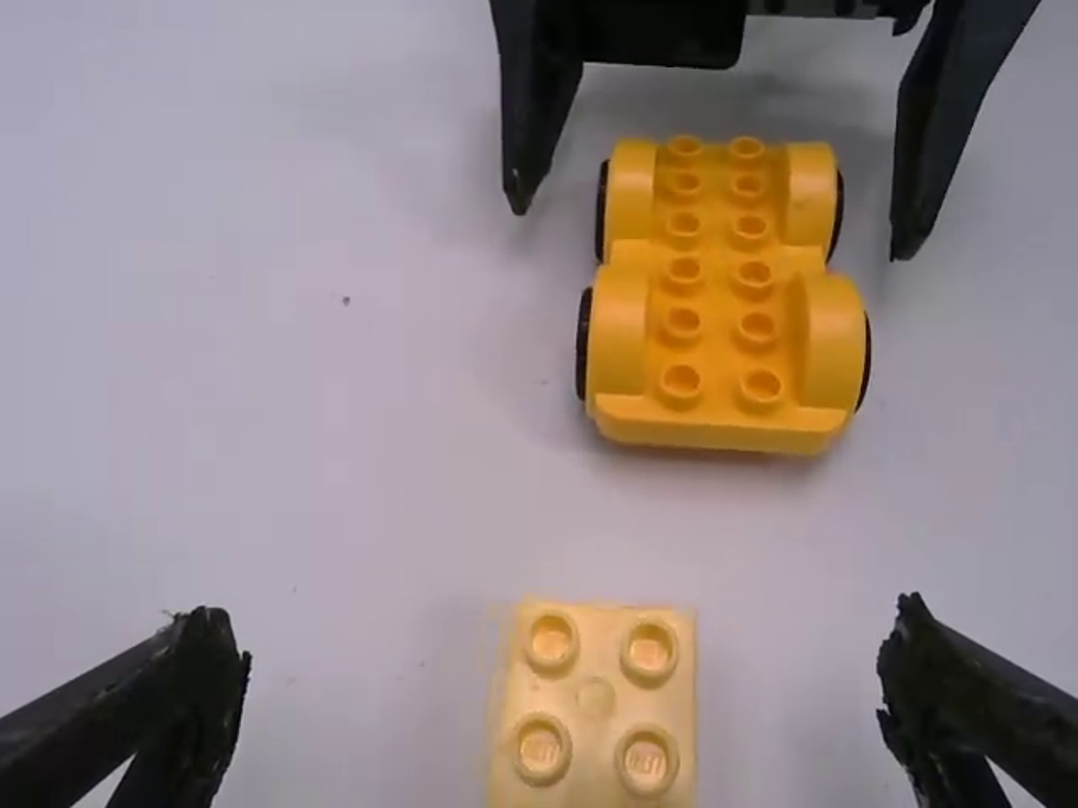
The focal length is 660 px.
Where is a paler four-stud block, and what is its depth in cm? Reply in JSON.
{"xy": [595, 716], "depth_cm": 10.2}
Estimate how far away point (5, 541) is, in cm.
15.0
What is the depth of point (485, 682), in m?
0.127
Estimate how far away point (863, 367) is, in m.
0.129
